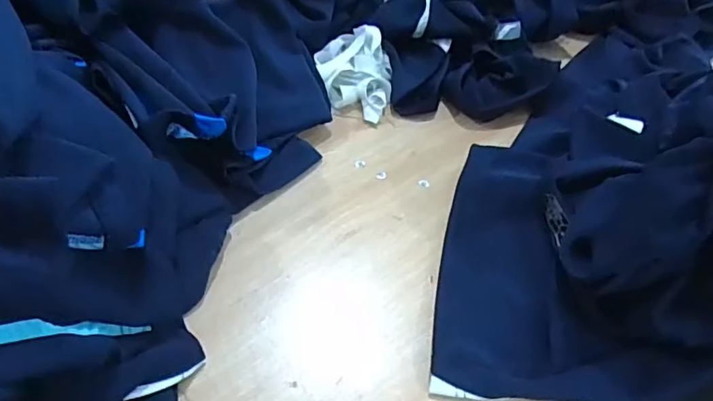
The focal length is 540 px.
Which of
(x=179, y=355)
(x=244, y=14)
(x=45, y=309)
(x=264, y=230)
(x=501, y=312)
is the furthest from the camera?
(x=244, y=14)

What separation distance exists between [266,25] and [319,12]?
0.239 ft

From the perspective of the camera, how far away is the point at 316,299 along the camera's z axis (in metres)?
0.456

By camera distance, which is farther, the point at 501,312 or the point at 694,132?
the point at 501,312

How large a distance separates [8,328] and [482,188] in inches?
15.60

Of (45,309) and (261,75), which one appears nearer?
(45,309)

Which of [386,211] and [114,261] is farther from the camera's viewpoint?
[386,211]

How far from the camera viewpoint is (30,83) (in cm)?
34.3

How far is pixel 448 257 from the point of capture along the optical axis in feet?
1.584

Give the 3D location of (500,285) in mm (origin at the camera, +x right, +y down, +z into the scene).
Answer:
(125, 74, 466)

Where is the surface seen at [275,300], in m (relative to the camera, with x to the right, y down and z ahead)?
(-0.068, 0.084, 0.450)

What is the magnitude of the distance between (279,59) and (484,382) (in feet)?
1.236

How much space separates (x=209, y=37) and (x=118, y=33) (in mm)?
86

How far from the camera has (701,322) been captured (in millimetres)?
386

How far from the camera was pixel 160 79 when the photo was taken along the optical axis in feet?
1.567

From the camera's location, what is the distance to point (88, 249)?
13.51 inches

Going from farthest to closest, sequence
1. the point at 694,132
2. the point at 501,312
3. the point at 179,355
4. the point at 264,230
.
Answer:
the point at 264,230, the point at 501,312, the point at 179,355, the point at 694,132

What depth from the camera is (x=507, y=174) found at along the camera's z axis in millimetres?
532

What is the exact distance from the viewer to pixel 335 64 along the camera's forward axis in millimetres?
618

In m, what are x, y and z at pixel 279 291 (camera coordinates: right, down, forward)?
(-0.066, 0.078, 0.456)

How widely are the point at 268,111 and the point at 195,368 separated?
0.254m

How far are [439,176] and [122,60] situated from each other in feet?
1.047

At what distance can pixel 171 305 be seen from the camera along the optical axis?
1.371 ft
